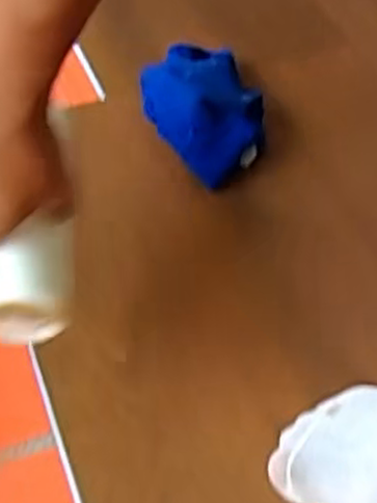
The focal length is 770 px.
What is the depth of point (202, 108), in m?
0.736
